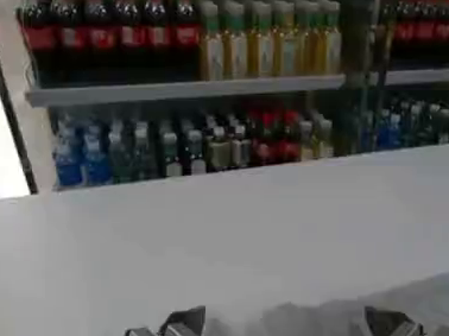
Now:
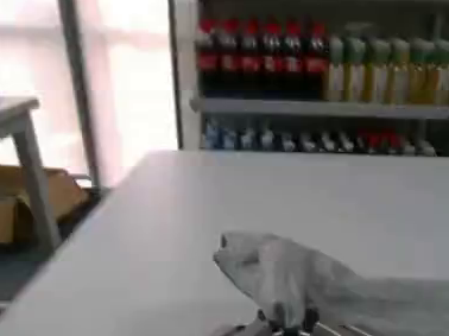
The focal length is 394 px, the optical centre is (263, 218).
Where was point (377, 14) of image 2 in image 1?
out of view
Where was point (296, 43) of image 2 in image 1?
[159, 7]
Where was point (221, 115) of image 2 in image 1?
[74, 107]
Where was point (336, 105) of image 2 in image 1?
[218, 83]
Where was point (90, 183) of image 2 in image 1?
out of view
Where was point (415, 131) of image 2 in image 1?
[305, 103]
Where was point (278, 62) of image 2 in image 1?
[140, 32]
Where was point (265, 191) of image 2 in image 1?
[180, 271]
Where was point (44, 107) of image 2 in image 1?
out of view
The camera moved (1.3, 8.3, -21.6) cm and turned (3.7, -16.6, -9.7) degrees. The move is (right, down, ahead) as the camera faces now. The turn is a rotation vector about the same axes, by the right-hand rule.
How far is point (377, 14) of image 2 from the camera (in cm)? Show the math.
In image 1: out of view, so can't triangulate
Depth by eye ≈ 150.1 cm
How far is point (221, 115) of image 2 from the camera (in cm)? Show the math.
In image 1: (74, 107)
Lens distortion: small
Corrected for the turn = (74, 107) rotated by (-3.7, 16.6, 9.7) degrees = (219, 124)
Parallax in y = 124 - 115 = 9 px, too small to triangulate
Depth by eye ≈ 159.4 cm
